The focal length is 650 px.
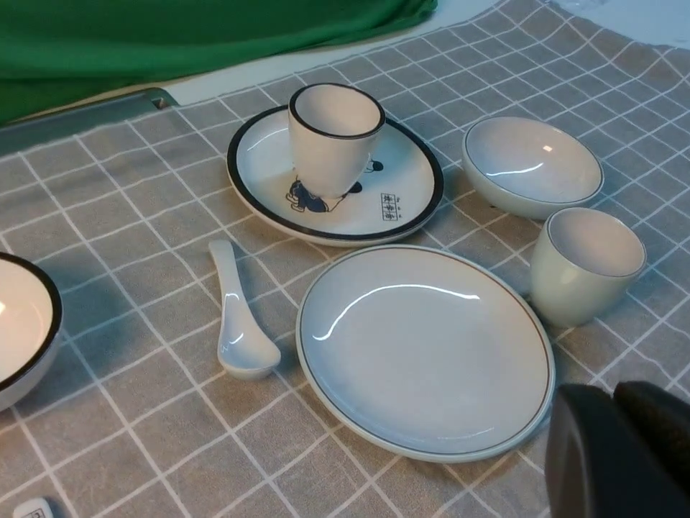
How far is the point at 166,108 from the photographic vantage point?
0.618 metres

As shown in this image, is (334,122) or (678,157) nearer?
(334,122)

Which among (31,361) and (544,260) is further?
(544,260)

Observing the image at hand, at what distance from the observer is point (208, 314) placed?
0.462 metres

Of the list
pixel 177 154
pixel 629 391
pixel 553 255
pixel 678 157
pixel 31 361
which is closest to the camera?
pixel 629 391

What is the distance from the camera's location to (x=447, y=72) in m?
0.750

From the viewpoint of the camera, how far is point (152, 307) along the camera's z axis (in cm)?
45.9

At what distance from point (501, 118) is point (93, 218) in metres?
0.382

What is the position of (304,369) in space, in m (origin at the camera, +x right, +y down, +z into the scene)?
(-0.026, 0.072, 0.422)

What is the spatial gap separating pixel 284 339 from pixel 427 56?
45.3 centimetres

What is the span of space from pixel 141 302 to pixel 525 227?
13.14 inches

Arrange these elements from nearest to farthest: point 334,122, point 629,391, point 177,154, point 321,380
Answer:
1. point 629,391
2. point 321,380
3. point 334,122
4. point 177,154

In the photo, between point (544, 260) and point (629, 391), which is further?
point (544, 260)

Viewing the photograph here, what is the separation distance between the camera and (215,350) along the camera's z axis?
0.443 meters

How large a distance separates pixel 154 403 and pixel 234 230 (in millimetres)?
165

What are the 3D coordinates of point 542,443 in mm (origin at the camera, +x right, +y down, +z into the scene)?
(131, 123, 431)

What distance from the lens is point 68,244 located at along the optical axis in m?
0.486

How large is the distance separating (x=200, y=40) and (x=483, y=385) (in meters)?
0.441

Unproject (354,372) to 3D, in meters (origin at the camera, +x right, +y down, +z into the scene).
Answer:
(0.007, 0.077, 0.438)

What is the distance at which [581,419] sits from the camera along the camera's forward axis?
3.98 inches

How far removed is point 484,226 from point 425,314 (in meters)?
0.130

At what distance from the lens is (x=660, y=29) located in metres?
0.933

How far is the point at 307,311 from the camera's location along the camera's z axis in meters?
0.459
